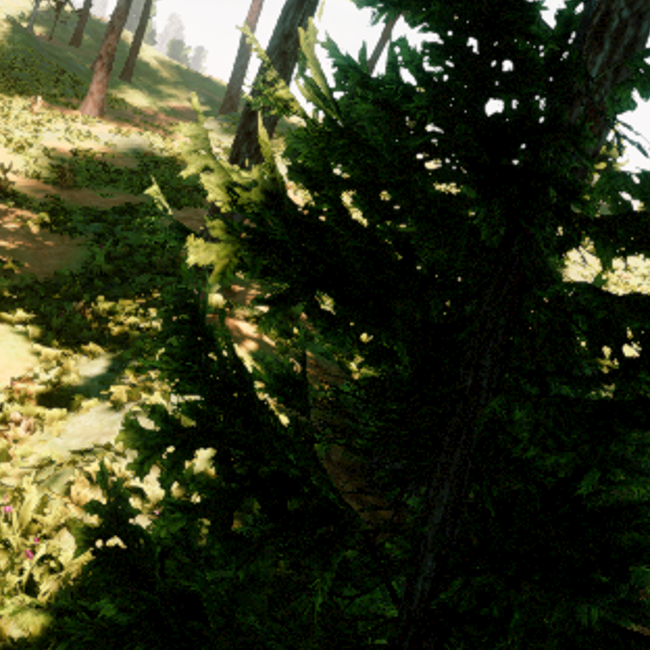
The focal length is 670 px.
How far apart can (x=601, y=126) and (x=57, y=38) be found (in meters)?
46.3

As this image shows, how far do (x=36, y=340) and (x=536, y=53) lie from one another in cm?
924

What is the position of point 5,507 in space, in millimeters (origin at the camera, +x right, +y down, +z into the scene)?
(-2874, 1585, 6028)

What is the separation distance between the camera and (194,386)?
3126 mm

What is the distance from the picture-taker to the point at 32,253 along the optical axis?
1373 cm

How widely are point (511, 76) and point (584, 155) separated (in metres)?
0.32

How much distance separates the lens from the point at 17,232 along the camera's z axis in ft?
47.7

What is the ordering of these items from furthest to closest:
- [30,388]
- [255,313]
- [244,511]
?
[255,313], [30,388], [244,511]

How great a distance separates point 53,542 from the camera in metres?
5.98

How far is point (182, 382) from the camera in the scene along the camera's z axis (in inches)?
114

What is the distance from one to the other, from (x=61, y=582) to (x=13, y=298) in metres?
6.91

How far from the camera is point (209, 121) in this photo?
116 ft

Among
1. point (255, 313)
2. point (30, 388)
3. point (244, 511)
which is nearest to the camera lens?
point (244, 511)

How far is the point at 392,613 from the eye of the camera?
3.91 m

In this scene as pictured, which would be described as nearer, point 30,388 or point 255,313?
point 30,388

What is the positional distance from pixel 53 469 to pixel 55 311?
4.63 m

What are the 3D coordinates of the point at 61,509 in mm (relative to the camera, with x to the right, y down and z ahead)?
(-2419, 1624, 6207)

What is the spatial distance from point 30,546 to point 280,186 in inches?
183

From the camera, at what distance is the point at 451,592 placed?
9.31 ft

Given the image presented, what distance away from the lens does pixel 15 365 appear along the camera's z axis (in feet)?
29.7

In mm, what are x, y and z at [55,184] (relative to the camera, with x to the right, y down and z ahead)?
(-8366, -4334, 19302)
